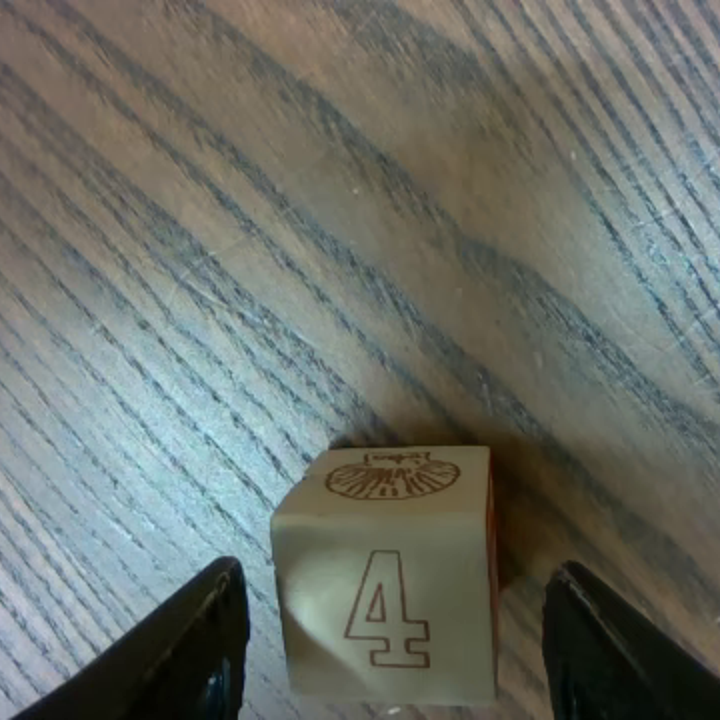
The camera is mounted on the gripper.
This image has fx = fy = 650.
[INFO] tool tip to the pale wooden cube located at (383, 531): 0.5 inches
